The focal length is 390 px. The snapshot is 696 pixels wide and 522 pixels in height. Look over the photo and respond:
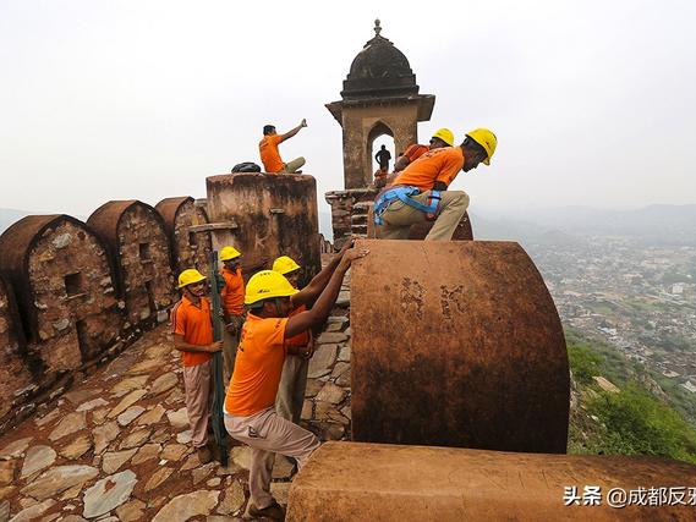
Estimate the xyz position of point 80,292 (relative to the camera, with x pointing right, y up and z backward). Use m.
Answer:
(-3.93, -0.47, -5.71)

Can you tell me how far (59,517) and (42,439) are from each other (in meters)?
1.55

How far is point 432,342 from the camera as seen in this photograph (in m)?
1.81

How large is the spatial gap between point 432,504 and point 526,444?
928 millimetres

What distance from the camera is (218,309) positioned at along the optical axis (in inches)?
148

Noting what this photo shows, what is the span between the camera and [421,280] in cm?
198

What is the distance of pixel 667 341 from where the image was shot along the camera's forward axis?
39.9 meters

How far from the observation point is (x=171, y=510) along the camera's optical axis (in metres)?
3.21

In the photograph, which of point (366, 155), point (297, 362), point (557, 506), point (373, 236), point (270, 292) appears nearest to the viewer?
point (557, 506)

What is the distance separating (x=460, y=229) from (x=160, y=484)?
3662 mm

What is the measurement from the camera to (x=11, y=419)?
465 cm

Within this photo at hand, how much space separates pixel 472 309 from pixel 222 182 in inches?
151

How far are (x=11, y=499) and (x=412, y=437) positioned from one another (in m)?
4.16

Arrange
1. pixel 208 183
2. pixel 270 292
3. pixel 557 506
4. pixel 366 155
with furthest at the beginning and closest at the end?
1. pixel 366 155
2. pixel 208 183
3. pixel 270 292
4. pixel 557 506

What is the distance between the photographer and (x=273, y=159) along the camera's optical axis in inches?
249

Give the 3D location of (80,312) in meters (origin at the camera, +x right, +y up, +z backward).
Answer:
(-3.90, -0.75, -5.66)

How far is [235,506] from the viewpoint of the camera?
317 centimetres

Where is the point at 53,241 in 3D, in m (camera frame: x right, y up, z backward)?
(-4.03, 0.27, -5.32)

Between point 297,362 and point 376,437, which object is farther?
point 297,362

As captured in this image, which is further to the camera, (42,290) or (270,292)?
(42,290)

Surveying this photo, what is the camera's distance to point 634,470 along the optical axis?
1.29 metres

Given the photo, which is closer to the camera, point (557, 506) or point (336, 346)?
point (557, 506)

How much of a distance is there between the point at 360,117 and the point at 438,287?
10.5 m
